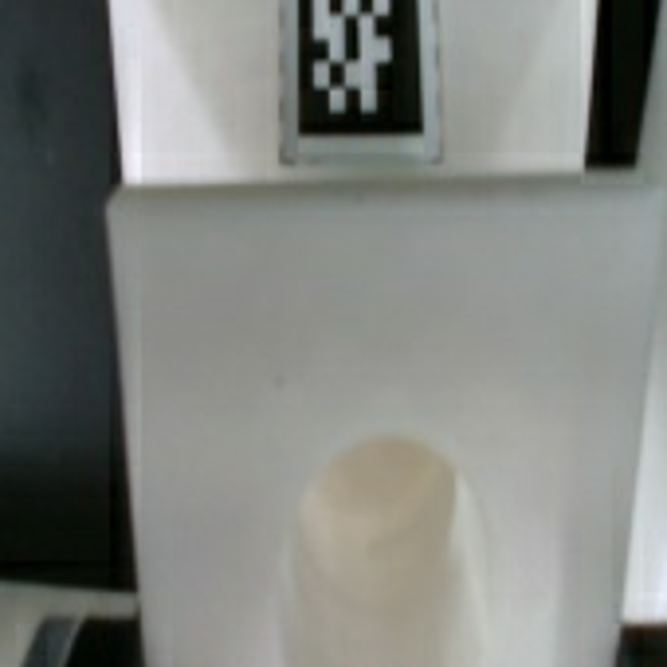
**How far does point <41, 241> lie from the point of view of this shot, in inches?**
The camera sees point <41, 241> at a depth of 5 in.

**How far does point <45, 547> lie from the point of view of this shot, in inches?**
The camera sees point <45, 547> at a depth of 6 in.

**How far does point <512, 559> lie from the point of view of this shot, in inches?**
The camera sees point <512, 559> at a depth of 3 in.

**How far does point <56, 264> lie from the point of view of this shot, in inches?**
The camera sees point <56, 264> at a depth of 5 in.

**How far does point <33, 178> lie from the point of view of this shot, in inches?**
The camera sees point <33, 178> at a depth of 5 in.

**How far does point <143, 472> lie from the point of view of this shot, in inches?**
The camera sees point <143, 472> at a depth of 3 in.

